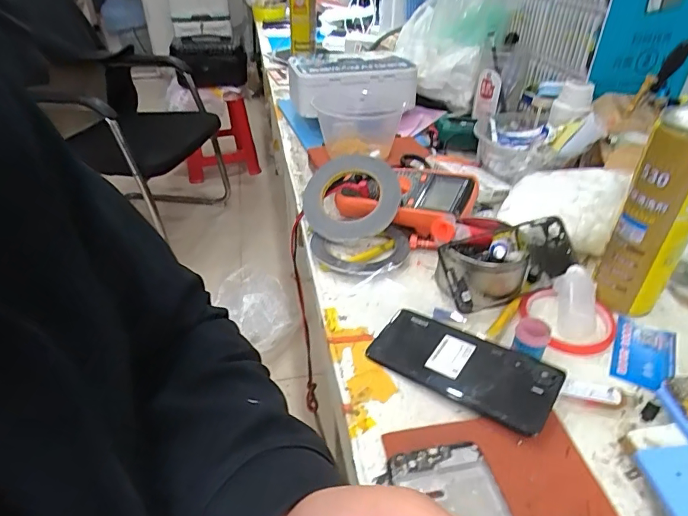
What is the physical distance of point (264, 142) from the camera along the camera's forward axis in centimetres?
277.0

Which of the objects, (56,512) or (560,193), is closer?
(56,512)

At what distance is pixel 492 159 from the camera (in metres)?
0.711

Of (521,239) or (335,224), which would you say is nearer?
(521,239)

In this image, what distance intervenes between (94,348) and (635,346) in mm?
472

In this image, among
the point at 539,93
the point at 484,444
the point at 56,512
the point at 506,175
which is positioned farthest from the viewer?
the point at 539,93

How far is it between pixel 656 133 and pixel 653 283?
149mm

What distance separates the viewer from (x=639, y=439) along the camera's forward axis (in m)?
0.356

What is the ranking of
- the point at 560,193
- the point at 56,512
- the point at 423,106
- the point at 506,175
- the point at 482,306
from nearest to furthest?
the point at 56,512 → the point at 482,306 → the point at 560,193 → the point at 506,175 → the point at 423,106

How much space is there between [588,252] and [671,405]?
0.227 m

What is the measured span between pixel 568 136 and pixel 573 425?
47.3cm

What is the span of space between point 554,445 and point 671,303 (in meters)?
0.263

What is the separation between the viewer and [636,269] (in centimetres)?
45.5

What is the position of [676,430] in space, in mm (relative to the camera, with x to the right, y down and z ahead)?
(255, 132, 356)

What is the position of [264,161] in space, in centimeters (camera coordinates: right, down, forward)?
(-46.2, -56.3, 271.0)

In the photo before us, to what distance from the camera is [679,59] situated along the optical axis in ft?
2.070

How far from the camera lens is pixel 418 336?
1.488 feet

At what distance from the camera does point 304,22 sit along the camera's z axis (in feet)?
3.834

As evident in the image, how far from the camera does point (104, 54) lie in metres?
2.052

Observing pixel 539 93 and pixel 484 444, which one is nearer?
pixel 484 444

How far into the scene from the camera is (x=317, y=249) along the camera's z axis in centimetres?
57.2

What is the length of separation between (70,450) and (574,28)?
949 millimetres

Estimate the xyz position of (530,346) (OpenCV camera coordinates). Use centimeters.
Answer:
(17.1, 8.1, 42.6)
